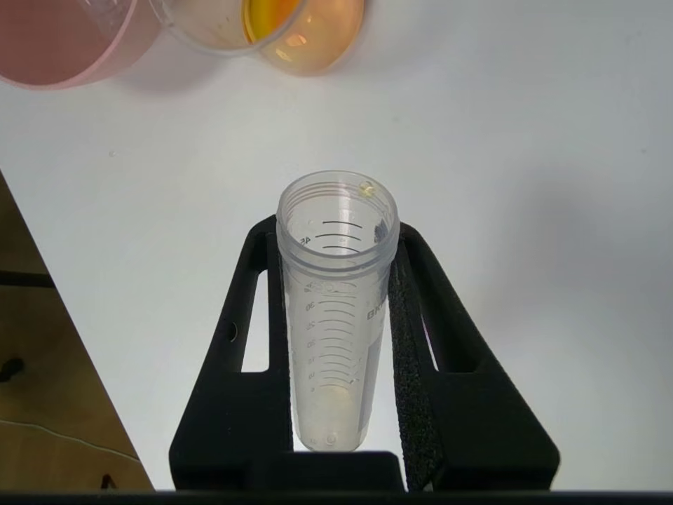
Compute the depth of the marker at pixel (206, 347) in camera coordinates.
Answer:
This photo doesn't show any marker.
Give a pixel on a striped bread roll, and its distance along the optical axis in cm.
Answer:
No striped bread roll in view, so I can't say.
